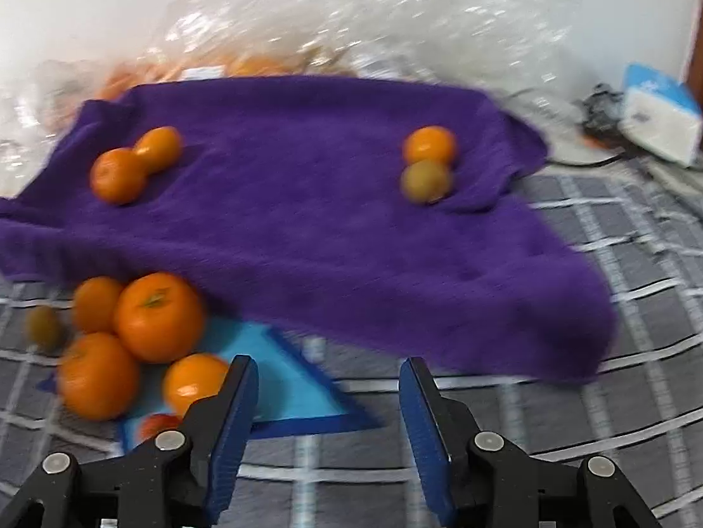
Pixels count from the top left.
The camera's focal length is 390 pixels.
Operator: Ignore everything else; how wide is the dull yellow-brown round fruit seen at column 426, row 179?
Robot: 30 mm
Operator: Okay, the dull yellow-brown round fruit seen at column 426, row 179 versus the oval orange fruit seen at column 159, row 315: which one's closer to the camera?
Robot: The oval orange fruit
